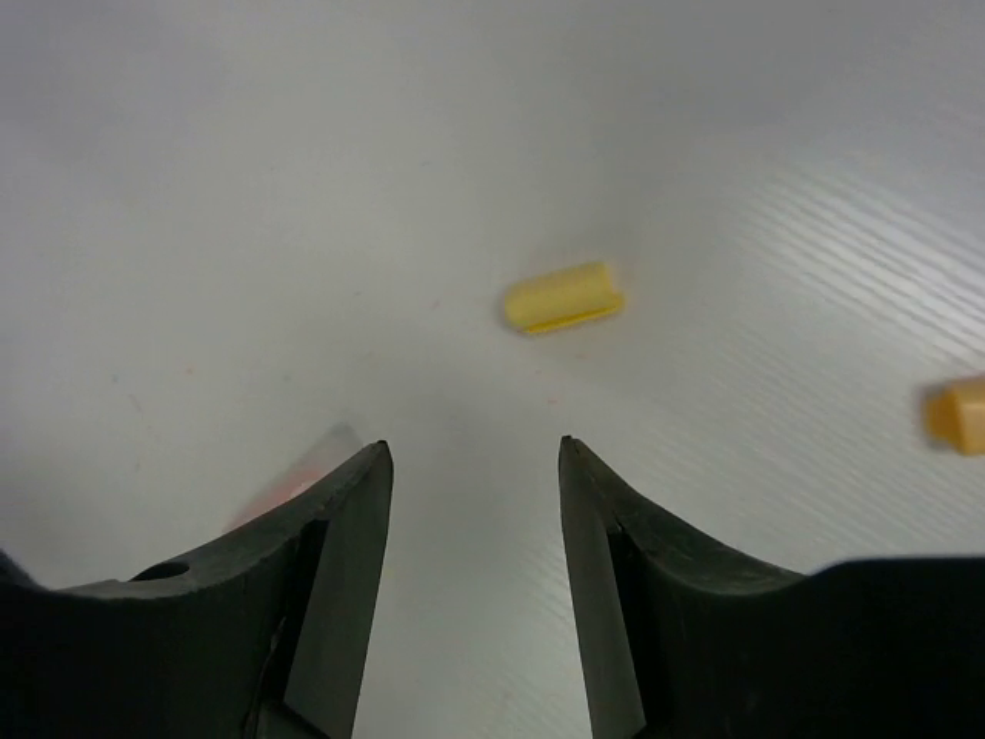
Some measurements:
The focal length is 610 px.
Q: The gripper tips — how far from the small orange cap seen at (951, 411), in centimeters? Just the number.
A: 16.3
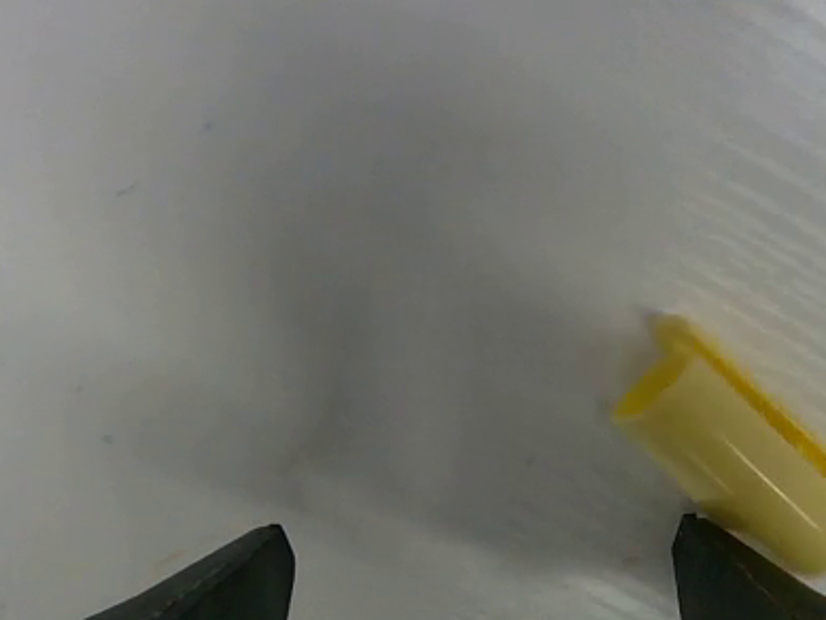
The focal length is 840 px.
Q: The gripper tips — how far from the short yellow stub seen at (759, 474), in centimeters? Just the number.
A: 4.9
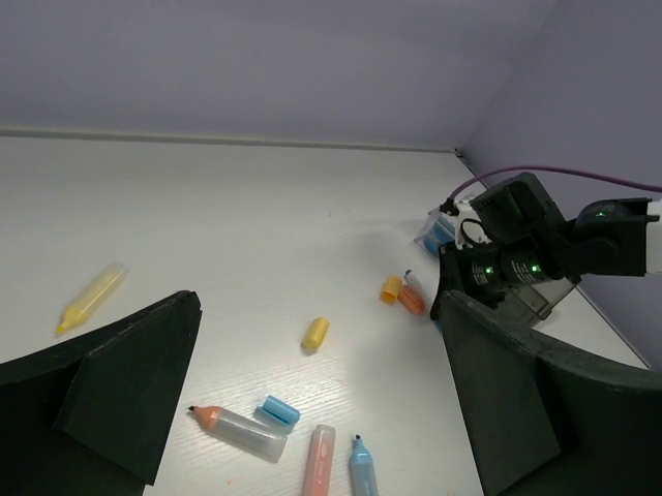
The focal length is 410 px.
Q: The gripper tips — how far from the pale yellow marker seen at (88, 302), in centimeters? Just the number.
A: 38.2
